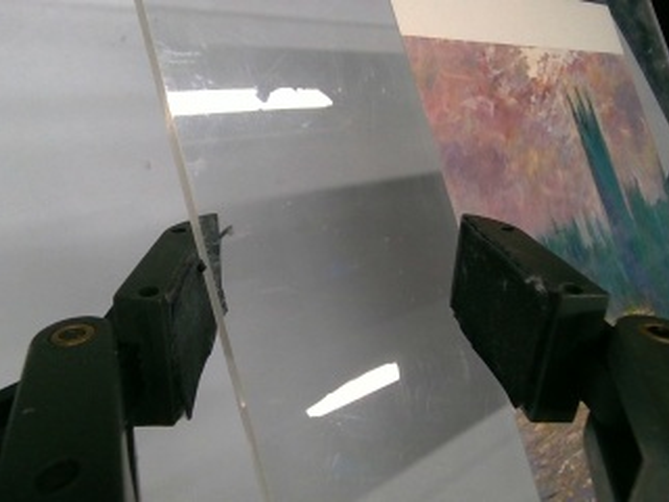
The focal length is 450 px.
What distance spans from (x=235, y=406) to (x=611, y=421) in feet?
0.384

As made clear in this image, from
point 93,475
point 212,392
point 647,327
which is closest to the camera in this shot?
point 93,475

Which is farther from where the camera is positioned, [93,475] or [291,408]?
[291,408]

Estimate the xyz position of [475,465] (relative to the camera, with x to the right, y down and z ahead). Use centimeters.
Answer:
(6.2, 9.5, 20.4)

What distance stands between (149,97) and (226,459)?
13.8cm

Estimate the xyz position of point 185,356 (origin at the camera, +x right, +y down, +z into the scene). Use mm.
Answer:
(-27, 19, 80)

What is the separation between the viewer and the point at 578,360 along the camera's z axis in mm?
80

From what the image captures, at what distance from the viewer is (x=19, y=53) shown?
0.152 m

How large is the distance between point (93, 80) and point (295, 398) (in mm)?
141

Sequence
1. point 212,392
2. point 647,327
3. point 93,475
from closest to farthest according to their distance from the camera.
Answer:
point 93,475 < point 647,327 < point 212,392

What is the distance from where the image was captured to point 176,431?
0.470 feet

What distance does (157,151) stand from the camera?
0.553 feet

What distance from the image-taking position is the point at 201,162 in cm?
17.5

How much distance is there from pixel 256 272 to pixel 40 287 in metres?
0.073

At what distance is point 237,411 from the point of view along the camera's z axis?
15.6 cm

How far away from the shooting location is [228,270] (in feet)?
0.554

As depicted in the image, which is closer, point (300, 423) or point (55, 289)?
point (55, 289)

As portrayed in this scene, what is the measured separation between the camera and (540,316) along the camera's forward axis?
0.259 feet

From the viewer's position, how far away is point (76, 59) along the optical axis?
16.2 cm

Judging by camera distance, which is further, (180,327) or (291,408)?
(291,408)

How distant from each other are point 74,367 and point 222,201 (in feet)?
0.390

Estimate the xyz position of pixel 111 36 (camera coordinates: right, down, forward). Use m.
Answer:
(-0.088, -0.085, 0.173)
